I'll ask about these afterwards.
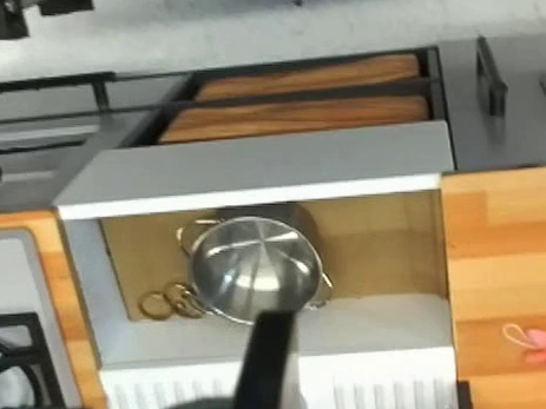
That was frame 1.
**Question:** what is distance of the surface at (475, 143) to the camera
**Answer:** 76.6 cm

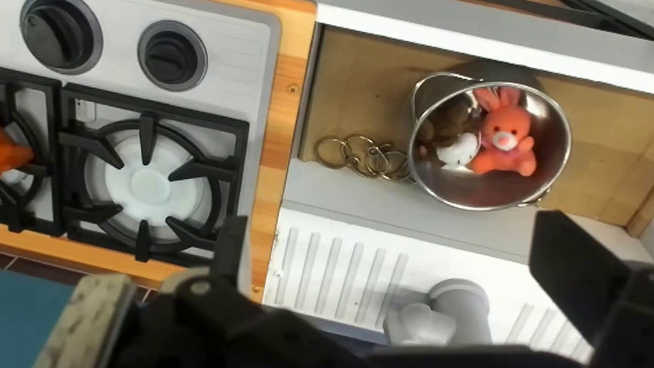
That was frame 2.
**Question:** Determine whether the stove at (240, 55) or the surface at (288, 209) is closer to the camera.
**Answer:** the stove at (240, 55)

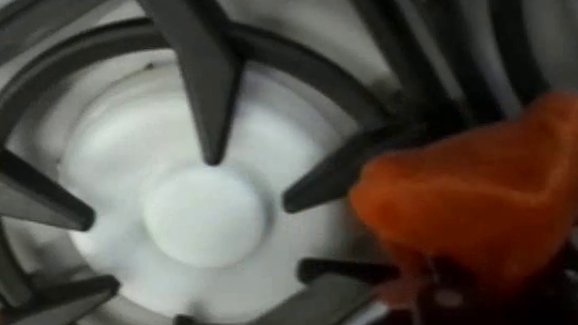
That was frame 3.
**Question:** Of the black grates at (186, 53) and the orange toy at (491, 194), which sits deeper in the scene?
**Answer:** the black grates

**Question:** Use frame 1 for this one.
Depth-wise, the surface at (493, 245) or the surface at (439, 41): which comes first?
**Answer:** the surface at (493, 245)

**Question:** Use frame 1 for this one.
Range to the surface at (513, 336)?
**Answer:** 73.5 cm

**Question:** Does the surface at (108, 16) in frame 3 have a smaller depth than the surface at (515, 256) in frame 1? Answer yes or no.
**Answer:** yes

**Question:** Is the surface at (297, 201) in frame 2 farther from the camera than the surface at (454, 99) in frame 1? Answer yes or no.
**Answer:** no

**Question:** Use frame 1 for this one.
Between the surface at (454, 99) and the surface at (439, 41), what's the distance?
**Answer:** 32.2 cm

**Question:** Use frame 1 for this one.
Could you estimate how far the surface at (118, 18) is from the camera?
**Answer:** 127.5 cm

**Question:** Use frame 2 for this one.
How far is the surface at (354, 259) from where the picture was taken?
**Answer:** 43.3 cm

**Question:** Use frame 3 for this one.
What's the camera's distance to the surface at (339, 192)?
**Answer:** 17.7 cm

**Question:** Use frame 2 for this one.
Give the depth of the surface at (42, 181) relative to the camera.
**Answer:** 40.1 cm

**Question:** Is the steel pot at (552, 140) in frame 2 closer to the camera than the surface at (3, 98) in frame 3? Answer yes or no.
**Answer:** no

